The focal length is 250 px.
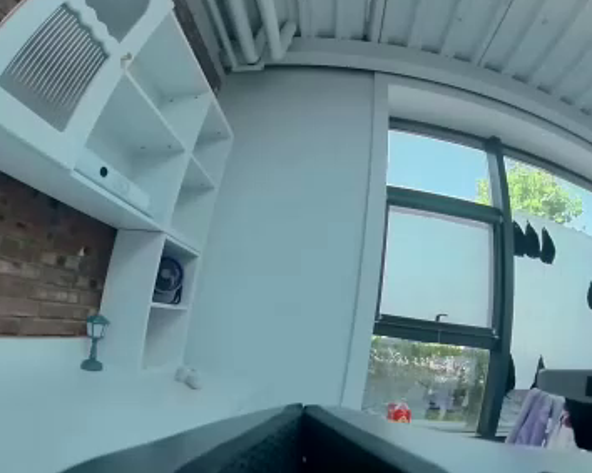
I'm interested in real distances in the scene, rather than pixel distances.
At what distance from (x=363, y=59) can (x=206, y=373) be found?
205.5 cm

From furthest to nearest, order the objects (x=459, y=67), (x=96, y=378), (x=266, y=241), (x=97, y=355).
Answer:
(x=459, y=67) > (x=266, y=241) > (x=97, y=355) > (x=96, y=378)

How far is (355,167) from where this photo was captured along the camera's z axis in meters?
1.375

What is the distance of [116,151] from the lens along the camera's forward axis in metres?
0.826

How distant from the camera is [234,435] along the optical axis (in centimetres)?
6.6

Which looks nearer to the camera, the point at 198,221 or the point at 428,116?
the point at 198,221

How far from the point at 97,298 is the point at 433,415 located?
76.36 inches

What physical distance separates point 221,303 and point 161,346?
34.7 centimetres

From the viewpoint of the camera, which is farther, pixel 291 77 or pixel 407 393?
pixel 291 77

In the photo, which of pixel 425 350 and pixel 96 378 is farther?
pixel 425 350

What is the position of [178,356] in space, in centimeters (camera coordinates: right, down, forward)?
(-51.5, 50.7, 95.1)

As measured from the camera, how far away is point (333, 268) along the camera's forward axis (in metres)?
1.196

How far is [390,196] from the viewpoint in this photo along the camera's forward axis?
5.197 feet

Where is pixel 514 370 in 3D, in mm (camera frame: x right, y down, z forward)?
(1500, 855, 1235)

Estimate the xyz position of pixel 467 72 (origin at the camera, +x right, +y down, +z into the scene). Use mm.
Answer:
(1178, -1197, 1460)

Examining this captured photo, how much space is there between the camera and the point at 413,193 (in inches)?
62.39

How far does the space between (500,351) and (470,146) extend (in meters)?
1.530

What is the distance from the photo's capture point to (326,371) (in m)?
1.036

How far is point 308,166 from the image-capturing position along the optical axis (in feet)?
4.575

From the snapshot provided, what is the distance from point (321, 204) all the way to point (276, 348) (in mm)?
752

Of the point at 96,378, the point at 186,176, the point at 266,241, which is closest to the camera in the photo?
the point at 96,378

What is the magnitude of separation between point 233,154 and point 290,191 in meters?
0.428

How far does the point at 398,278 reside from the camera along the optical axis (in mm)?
1446
